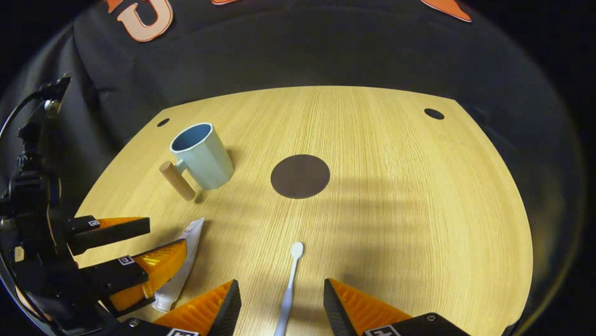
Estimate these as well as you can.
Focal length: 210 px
- Quick one: depth of the surface at <171, 187>? Report lengths in cm. A rough figure will do. Write numbers in words.
- Thirty-two centimetres.
- Which is closer to the camera if you compare the surface at <241, 150> and the surface at <305, 91>?
- The surface at <241, 150>.
- Work out how far the surface at <171, 187> is from the surface at <285, 181>. Report lengths in cm. A rough figure will do. Write numbers in words.
- Twenty-two centimetres.
- I need to know: is the surface at <255, 178> over 10 centimetres from the camera? Write 1 for yes and 0 for no.
- 1
